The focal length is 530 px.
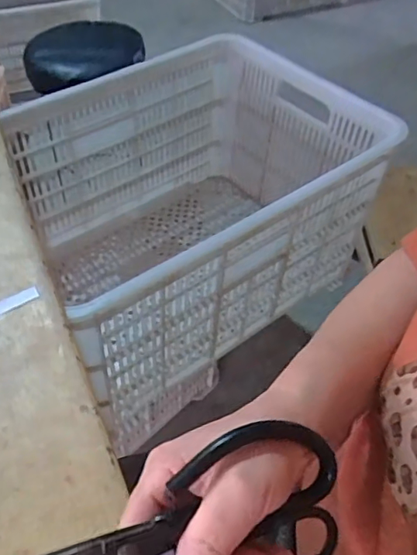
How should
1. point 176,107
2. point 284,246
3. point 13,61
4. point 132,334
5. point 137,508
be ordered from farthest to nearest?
point 13,61 → point 176,107 → point 284,246 → point 132,334 → point 137,508

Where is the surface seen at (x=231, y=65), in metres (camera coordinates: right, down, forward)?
(0.045, -0.422, 1.060)

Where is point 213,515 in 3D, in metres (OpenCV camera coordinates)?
(0.002, 0.111, 0.248)

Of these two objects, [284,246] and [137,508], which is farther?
[284,246]

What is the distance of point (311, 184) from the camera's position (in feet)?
2.327

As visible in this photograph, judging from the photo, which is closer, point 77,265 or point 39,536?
point 39,536

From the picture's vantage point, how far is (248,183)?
1.187 metres

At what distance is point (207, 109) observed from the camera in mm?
1076

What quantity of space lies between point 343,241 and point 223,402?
1.632ft

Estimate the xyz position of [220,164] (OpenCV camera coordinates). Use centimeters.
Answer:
(2.6, -25.4, 119.8)

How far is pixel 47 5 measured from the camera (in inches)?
79.76

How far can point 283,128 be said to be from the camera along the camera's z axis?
1.024m

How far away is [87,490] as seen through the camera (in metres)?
0.333

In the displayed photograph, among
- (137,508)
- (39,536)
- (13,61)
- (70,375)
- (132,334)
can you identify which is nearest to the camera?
(137,508)

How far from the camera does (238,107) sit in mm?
1108

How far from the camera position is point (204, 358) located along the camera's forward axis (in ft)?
2.752

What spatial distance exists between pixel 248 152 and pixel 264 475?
3.141 feet

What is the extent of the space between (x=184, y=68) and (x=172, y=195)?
0.894 feet

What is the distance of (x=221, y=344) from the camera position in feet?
2.802

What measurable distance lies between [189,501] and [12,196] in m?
0.372

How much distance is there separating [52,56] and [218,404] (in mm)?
937

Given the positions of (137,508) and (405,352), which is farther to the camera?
(405,352)

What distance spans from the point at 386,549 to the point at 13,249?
375 millimetres
